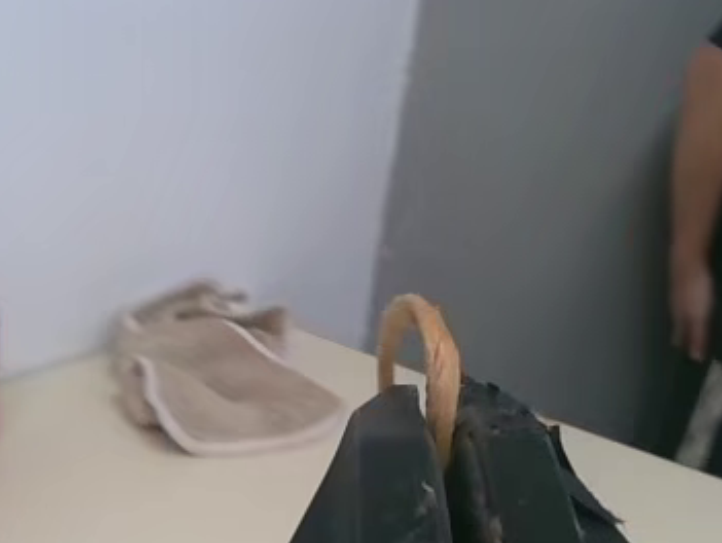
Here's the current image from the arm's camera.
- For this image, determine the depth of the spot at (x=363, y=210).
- ~106.7 cm
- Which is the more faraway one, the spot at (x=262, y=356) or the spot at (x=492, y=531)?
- The spot at (x=262, y=356)
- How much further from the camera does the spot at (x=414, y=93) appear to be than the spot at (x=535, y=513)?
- ~100.2 cm
